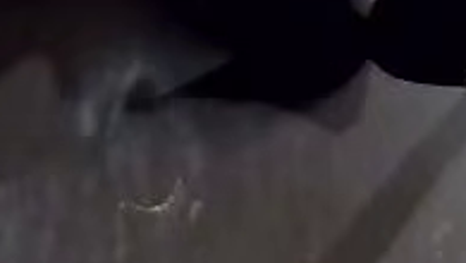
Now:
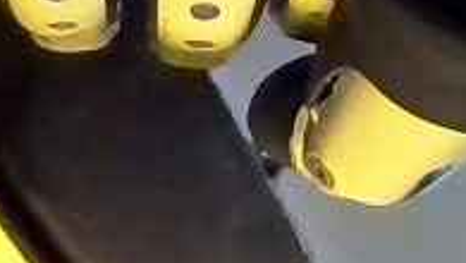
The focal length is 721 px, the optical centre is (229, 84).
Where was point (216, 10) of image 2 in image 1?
moved
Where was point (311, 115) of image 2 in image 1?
on the gripper
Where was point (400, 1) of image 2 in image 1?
on the gripper
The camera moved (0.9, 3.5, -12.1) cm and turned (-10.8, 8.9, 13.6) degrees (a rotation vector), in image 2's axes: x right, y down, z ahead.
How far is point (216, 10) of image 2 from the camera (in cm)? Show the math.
Same point in image 1: it moved, so can't triangulate
Depth ≈ 10.8 cm
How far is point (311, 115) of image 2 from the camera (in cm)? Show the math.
Same point in image 1: it moves with the camera, so can't triangulate
Depth ≈ 11.5 cm
